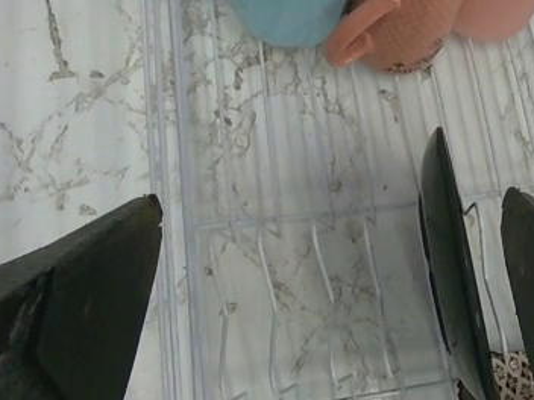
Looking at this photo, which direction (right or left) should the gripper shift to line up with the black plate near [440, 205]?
right
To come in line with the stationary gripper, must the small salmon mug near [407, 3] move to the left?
yes
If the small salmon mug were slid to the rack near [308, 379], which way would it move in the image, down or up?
down
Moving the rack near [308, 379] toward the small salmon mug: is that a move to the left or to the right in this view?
right
